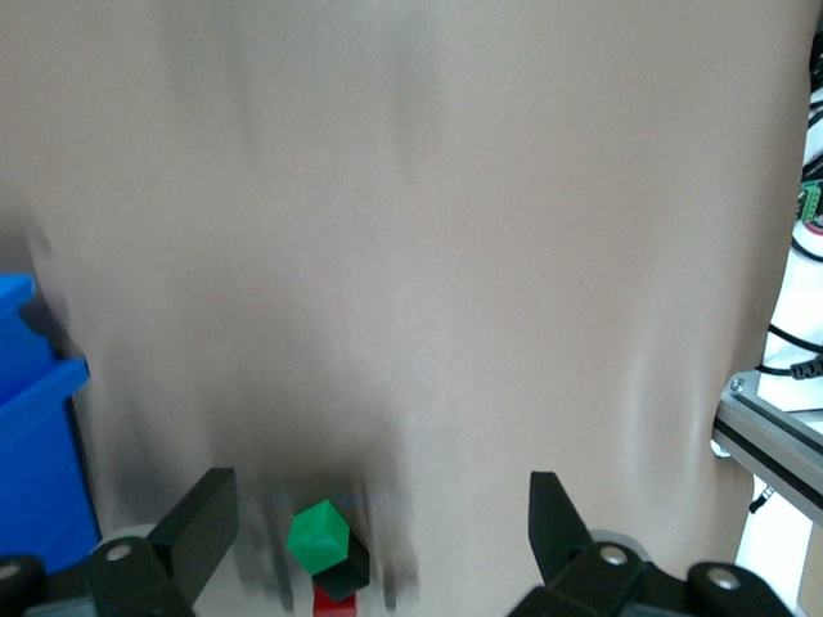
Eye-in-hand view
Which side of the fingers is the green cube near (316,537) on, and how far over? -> To be in line with the green cube near (316,537), the fingertips should slide 6.6 cm to the left.
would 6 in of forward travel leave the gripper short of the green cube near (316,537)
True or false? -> true
